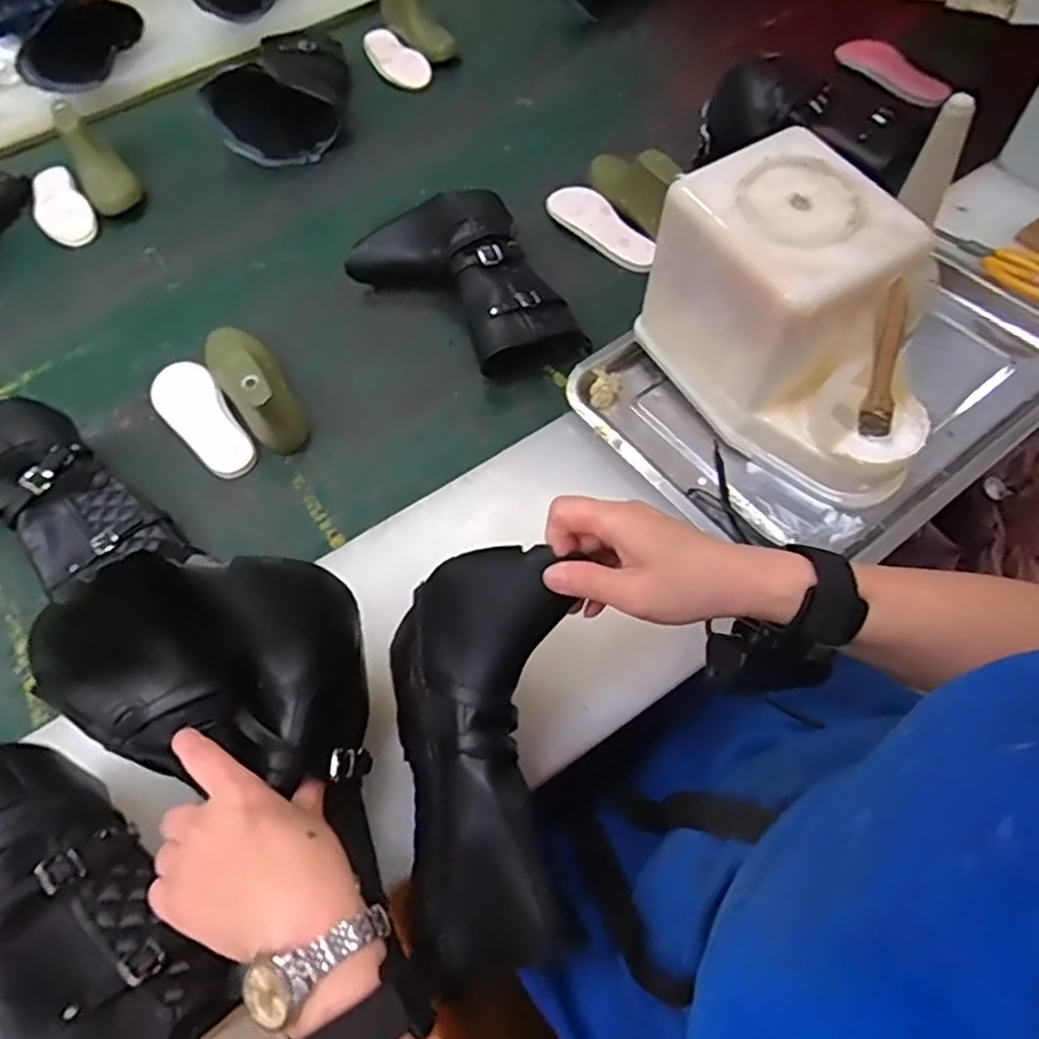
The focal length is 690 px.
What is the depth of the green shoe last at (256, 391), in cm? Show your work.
Edge pixels: (218, 328), (298, 452)
Real span ≈ 14.6 cm
Span in the image = √((298 − 218)² + (452 − 328)²) = 148 px
Distance = focal length × real span / span in the image = 690 × 14.6 / 148 = 68.1 cm
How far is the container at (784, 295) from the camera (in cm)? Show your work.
Edge pixels: (803, 127), (803, 488)
Real span ≈ 28.1 cm
Span in the image = 488 − 127 = 361 px
Distance = focal length × real span / span in the image = 690 × 28.1 / 361 = 53.7 cm
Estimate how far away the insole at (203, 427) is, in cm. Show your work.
Edge pixels: (166, 366), (237, 478)
Real span ≈ 13.4 cm
Span in the image = √((237 − 166)² + (478 − 366)²) = 133 px
Distance = focal length × real span / span in the image = 690 × 13.4 / 133 = 69.5 cm
